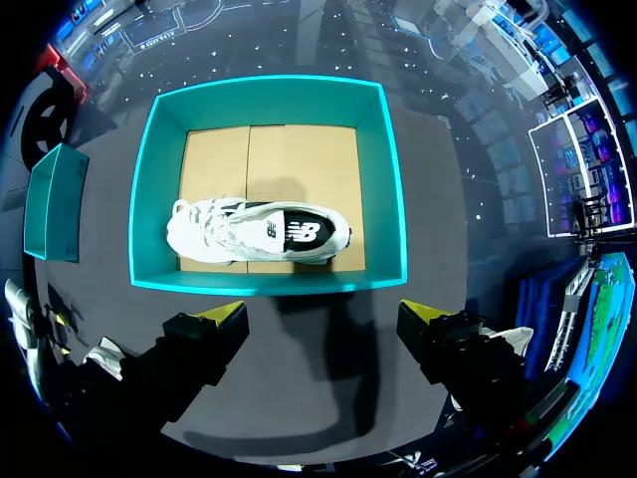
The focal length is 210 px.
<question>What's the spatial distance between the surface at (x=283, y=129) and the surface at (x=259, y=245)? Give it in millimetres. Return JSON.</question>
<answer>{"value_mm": 241}</answer>
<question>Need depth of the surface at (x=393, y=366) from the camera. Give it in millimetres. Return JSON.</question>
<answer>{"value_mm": 373}</answer>
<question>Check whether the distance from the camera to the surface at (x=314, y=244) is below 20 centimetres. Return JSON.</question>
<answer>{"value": false}</answer>
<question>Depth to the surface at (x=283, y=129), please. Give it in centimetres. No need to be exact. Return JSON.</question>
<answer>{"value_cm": 37}</answer>
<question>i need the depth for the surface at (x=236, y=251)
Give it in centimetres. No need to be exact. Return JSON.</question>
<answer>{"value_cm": 26}</answer>
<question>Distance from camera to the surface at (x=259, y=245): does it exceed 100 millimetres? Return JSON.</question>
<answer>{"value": true}</answer>
